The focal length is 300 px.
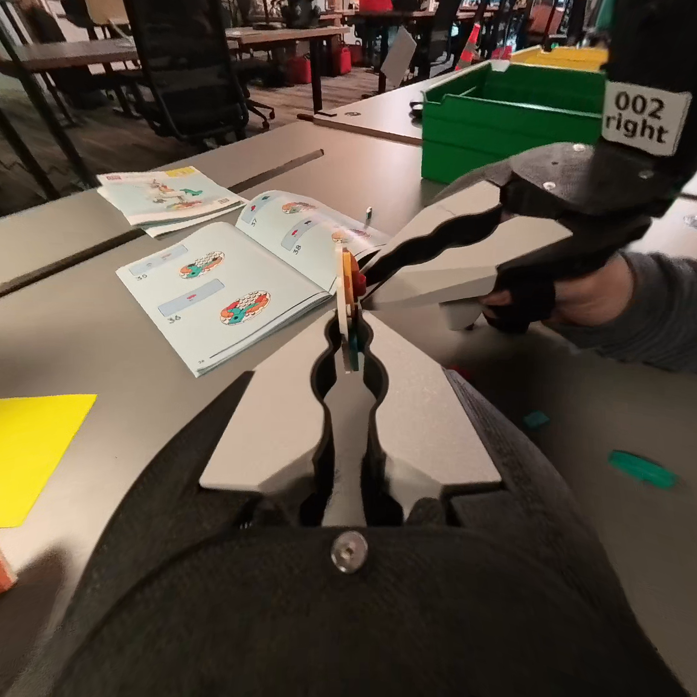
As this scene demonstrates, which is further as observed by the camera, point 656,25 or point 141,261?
point 141,261

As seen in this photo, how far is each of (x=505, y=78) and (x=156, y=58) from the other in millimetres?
1775

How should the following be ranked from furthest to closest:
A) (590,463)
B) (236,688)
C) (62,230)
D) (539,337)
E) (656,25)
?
(62,230)
(539,337)
(590,463)
(656,25)
(236,688)

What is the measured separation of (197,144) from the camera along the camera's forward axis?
1860 millimetres

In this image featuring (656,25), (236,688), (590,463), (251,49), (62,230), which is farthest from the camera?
(251,49)

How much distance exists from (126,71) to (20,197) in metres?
1.159

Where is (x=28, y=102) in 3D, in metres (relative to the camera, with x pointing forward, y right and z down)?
(3.672, -3.835, -2.963)

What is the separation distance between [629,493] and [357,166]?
0.504 metres

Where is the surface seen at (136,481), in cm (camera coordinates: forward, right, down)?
(6.6, -4.5, 2.8)

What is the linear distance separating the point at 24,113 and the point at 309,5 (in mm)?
3435

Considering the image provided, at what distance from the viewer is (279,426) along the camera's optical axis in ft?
0.255

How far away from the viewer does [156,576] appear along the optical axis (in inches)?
1.98

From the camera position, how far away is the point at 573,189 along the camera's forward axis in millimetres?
149

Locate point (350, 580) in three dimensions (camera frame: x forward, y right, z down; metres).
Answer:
(0.047, 0.000, 0.036)

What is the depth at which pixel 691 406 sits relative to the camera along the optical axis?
0.644 ft

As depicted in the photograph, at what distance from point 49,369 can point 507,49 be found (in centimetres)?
485.6

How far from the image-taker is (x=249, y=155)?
51.0 cm

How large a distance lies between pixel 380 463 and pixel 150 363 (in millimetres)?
213

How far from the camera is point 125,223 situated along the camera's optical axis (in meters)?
0.357

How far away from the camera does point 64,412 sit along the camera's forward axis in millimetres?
198

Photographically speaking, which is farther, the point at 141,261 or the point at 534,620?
the point at 141,261

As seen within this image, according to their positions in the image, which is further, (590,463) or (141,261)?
(141,261)

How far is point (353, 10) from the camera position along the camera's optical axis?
3.866 metres
